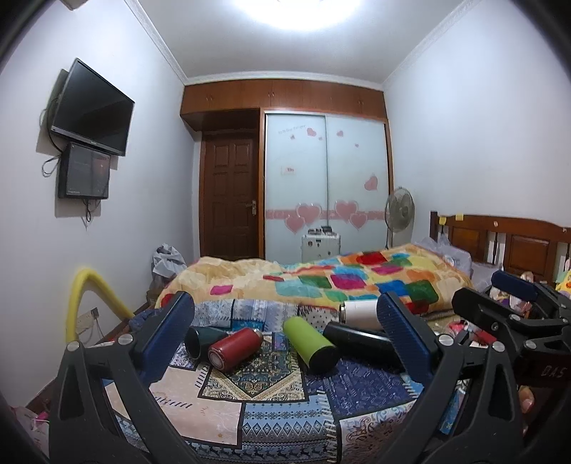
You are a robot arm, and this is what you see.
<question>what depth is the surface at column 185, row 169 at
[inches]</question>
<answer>The camera is 100.2in from the surface at column 185, row 169.</answer>
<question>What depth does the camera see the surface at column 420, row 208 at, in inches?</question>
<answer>72.8in, roughly.</answer>
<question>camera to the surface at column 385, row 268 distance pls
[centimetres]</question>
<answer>Approximately 111.1cm.</answer>
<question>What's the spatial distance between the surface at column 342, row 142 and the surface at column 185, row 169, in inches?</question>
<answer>Just about 77.8in.</answer>
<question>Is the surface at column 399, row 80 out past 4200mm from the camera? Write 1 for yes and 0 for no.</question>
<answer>0</answer>
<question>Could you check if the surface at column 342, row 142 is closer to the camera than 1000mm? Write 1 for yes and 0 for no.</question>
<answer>0</answer>
